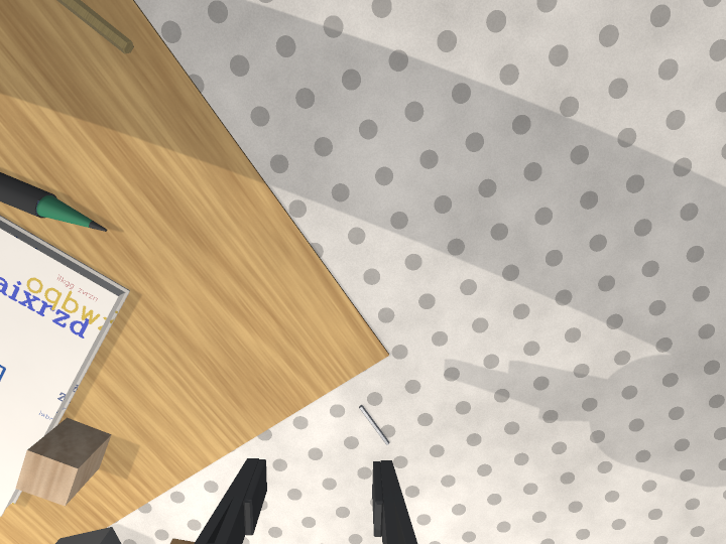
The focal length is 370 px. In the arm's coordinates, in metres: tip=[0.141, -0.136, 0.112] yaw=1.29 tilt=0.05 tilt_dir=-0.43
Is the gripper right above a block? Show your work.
Block: pixel (63, 461)
Going straight down, the gripper lands at: (341, 325)
Offset right in the image ≈ -0.156 m
Offset up in the image ≈ -0.076 m
Image right, in the arm's axes = (cos(yaw), sin(yaw)) = (cos(1.29), sin(1.29)) = (0.277, 0.961)
Image up, in the arm's axes = (-sin(yaw), cos(yaw)) = (-0.961, 0.277)
Move = offset right · image right + offset up · image up = -0.156 · (0.277, 0.961) + (-0.076) · (-0.961, 0.277) = (0.030, -0.171) m
Target = tip + move = (0.141, -0.136) + (0.030, -0.171) = (0.171, -0.307) m
Distance to move = √(0.030² + (-0.171)²) = 0.174 m
Lined up (within 0.02 m)? 0.174 ≥ 0.02, so no
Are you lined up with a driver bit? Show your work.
Driver bit: pixel (374, 424)
Going straight down, the gripper lands at: (341, 325)
Offset right in the image ≈ 0.022 m
Offset up in the image ≈ -0.068 m
Image right, in the arm's axes = (cos(yaw), sin(yaw)) = (cos(1.29), sin(1.29)) = (0.277, 0.961)
Image up, in the arm's axes = (-sin(yaw), cos(yaw)) = (-0.961, 0.277)
Move = offset right · image right + offset up · image up = 0.022 · (0.277, 0.961) + (-0.068) · (-0.961, 0.277) = (0.071, 0.002) m
Target = tip + move = (0.141, -0.136) + (0.071, 0.002) = (0.212, -0.134) m
Distance to move = √(0.071² + 0.002²) = 0.071 m
Lined up (within 0.02 m)? 0.071 ≥ 0.02, so no
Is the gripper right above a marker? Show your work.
Marker: pixel (40, 202)
Going straight down, the gripper lands at: (341, 325)
Offset right in the image ≈ -0.155 m
Offset up in the image ≈ 0.069 m
Image right, in the arm's axes = (cos(yaw), sin(yaw)) = (cos(1.29), sin(1.29)) = (0.277, 0.961)
Image up, in the arm's axes = (-sin(yaw), cos(yaw)) = (-0.961, 0.277)
Move = offset right · image right + offset up · image up = -0.155 · (0.277, 0.961) + 0.069 · (-0.961, 0.277) = (-0.109, -0.130) m
Target = tip + move = (0.141, -0.136) + (-0.109, -0.130) = (0.032, -0.266) m
Distance to move = √((-0.109)² + (-0.130)²) = 0.170 m
Lined up (within 0.02 m)? 0.170 ≥ 0.02, so no
